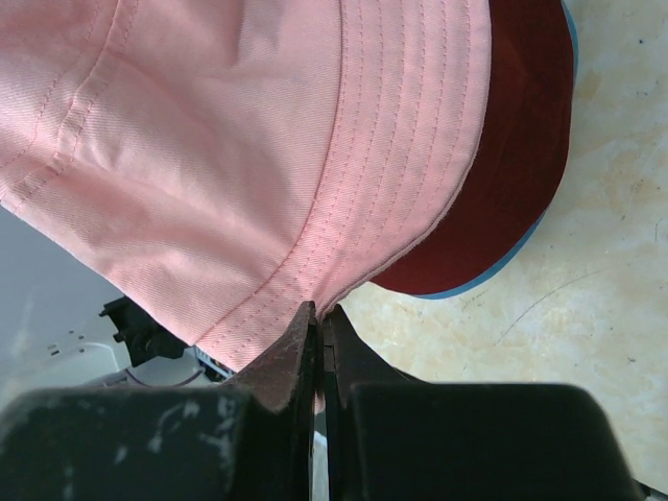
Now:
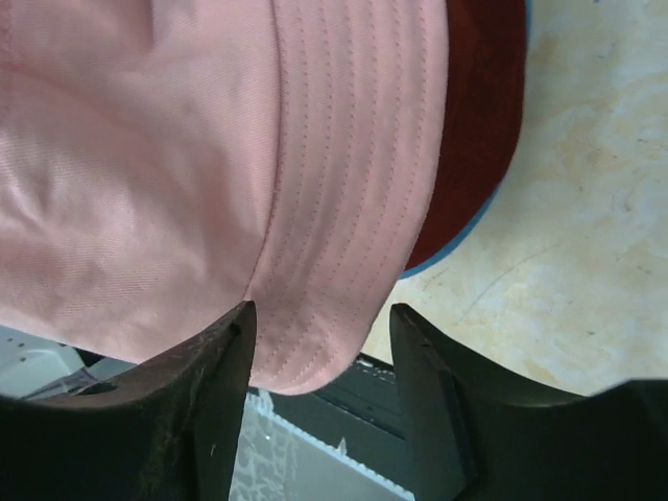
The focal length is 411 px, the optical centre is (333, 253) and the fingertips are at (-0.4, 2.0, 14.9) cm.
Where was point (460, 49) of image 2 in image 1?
[510, 86]
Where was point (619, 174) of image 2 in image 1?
[662, 204]
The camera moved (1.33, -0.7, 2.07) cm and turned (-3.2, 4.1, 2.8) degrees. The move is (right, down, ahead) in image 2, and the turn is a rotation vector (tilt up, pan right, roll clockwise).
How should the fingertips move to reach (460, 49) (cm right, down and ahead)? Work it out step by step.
Same point in image 1: (510, 86)
Lens distortion: small, but there's too little parallax to triangulate reliably
Depth ≈ 17.7 cm
Right of the camera = (x - centre x) * depth / focal length = (460 - 333) * 17.7 / 411 = 5.5 cm
Down from the camera = (y - centre y) * depth / focal length = (49 - 253) * 17.7 / 411 = -8.8 cm
Offset = (right, down, depth) - fingertips = (5.5, -8.8, 17.7) - (-0.4, 2.0, 14.9) = (5.9, -10.8, 2.8) cm
Between the fingers? no
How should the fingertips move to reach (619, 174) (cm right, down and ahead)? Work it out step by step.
Same point in image 1: (662, 204)
Lens distortion: small
With the camera's turn undone = (662, 204) rotated by (3.2, -4.1, -2.8) degrees = (616, 169)
Disparity in y = 169 - 174 = -5 px, too small to triangulate
Depth ≈ 26.6 cm
Right of the camera ≈ 18.8 cm
Down from the camera ≈ -5.2 cm
Offset = (right, down, depth) - fingertips = (18.8, -5.2, 26.6) - (-0.4, 2.0, 14.9) = (19.2, -7.2, 11.7) cm
Between the fingers? no
